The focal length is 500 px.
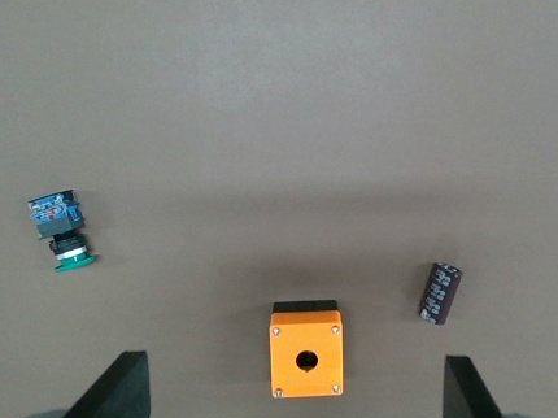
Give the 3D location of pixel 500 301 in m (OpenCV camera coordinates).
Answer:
(0.252, 0.106, 0.553)

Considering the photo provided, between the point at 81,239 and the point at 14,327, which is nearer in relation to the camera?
the point at 81,239

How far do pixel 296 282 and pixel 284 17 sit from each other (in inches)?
11.02

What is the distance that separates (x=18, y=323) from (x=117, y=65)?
299mm

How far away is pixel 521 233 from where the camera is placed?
0.536 metres

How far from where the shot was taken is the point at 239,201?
21.32 inches

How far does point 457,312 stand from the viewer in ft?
1.828

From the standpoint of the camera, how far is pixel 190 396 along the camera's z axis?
1.936 ft

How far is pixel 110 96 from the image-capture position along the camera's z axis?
0.525 meters

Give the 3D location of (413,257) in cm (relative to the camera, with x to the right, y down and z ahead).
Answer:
(14.9, 5.4, 54.7)

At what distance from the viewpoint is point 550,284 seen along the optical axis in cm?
54.6

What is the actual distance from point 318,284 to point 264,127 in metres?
0.181

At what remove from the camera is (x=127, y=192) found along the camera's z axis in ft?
1.786

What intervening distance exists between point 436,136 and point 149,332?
378 millimetres

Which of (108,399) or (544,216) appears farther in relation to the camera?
(544,216)

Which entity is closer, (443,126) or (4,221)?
(443,126)

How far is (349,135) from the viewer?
0.522 m
